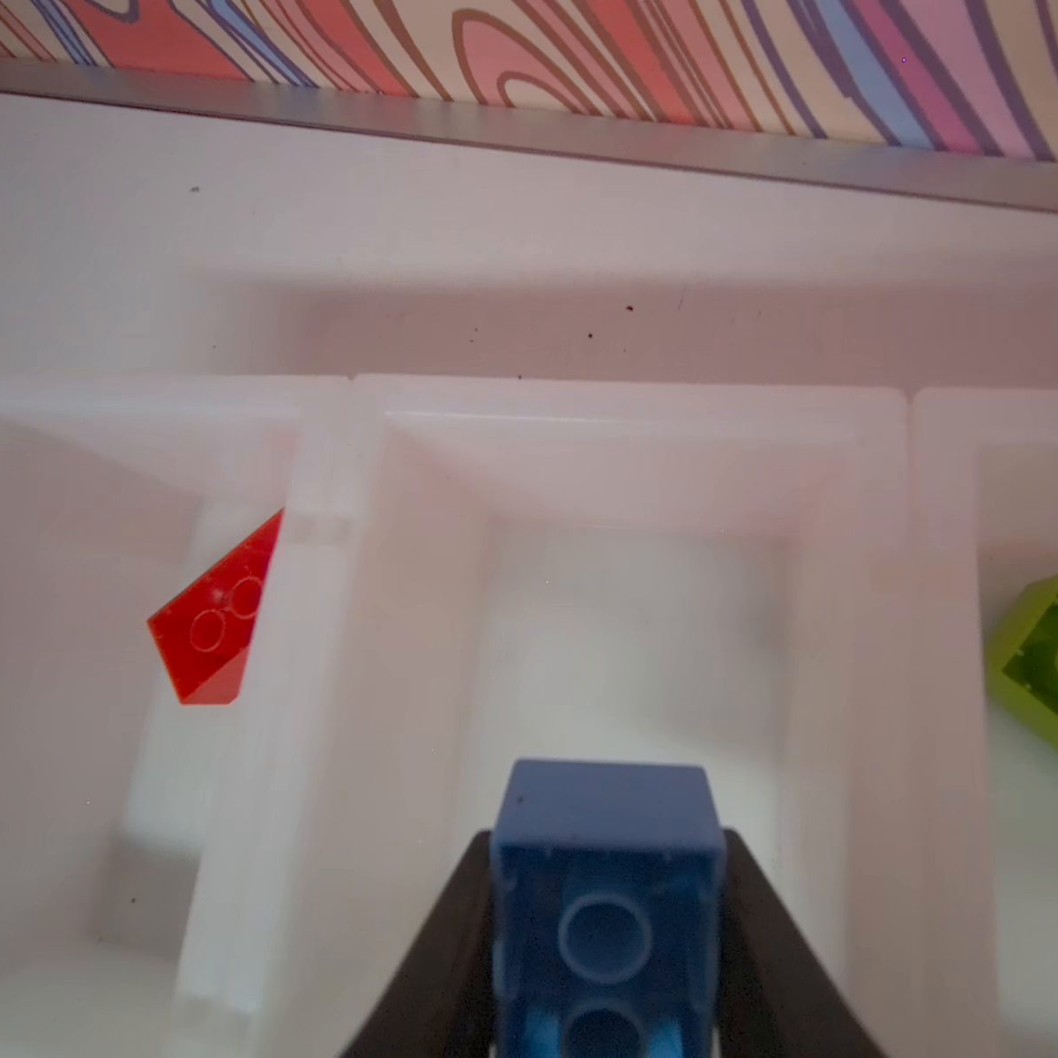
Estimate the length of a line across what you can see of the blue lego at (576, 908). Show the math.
Real size ≈ 2.9 cm
Opposite edges: (495, 908), (718, 908)
Apparent size = 718 − 495 = 223 px
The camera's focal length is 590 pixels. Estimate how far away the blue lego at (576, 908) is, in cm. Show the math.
Distance = focal length × real size ÷ apparent size = 590 × 2.9 ÷ 223 = 7.7 cm
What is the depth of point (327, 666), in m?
0.123
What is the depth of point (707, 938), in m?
0.076
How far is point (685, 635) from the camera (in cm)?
18.2
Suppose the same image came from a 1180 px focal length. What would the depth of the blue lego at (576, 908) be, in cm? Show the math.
Distance = focal length × real size ÷ apparent size = 1180 × 2.9 ÷ 223 = 15.3 cm
